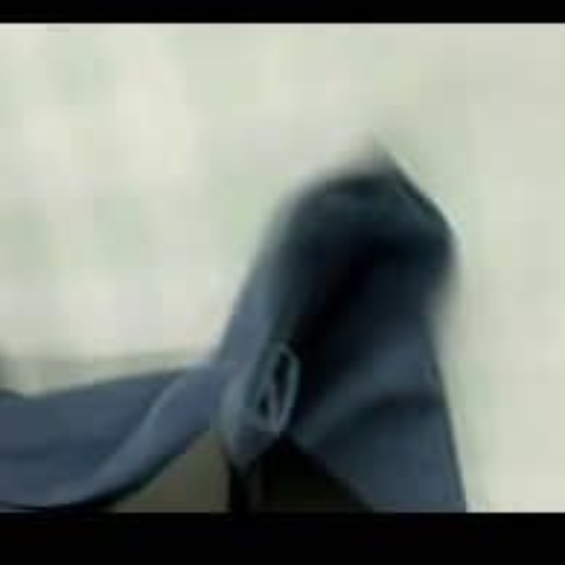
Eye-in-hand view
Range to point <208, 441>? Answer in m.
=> 0.170m
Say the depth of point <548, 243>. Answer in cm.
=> 24.4cm
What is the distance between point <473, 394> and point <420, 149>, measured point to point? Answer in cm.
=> 10.0cm
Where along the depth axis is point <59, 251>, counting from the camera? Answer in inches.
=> 15.1in
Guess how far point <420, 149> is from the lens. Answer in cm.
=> 25.5cm
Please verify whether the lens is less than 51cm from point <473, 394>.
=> Yes
